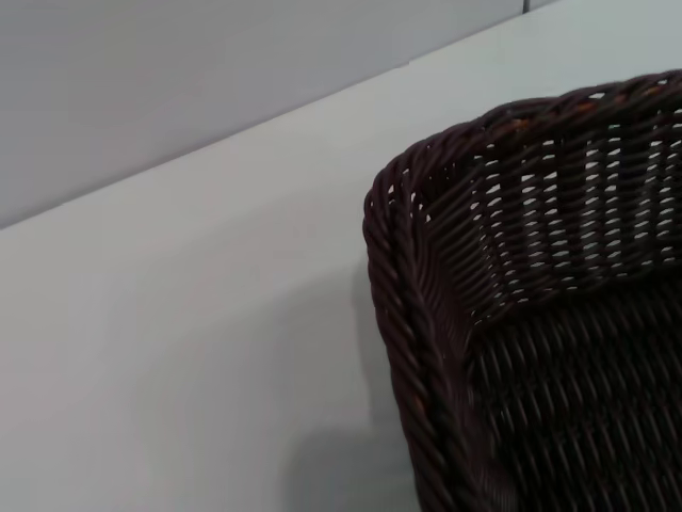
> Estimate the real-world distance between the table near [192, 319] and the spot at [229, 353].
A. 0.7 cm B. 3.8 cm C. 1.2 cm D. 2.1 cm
B.
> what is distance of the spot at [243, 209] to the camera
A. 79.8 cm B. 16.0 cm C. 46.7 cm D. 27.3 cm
C.
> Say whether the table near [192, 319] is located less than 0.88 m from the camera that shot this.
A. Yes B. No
A.
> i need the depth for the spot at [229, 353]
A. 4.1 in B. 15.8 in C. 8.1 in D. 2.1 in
B.
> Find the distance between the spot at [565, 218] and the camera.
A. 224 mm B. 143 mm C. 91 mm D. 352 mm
D.
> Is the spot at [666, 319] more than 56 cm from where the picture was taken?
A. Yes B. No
B.
